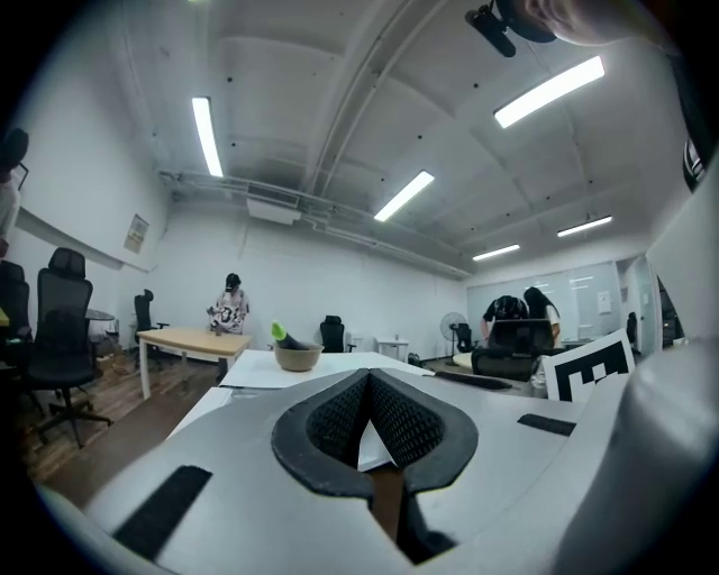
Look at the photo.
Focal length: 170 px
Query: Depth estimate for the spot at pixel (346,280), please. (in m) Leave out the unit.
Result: 3.91
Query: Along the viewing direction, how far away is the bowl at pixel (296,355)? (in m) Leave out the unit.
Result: 0.32
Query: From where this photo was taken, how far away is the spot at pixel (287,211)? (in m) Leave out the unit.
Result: 2.87
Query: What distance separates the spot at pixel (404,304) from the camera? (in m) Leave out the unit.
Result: 4.51
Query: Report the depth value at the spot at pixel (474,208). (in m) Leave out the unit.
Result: 3.42
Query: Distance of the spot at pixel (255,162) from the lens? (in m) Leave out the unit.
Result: 2.30
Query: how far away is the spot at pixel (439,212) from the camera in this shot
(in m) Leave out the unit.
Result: 3.81
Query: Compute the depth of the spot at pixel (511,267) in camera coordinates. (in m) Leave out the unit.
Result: 4.17
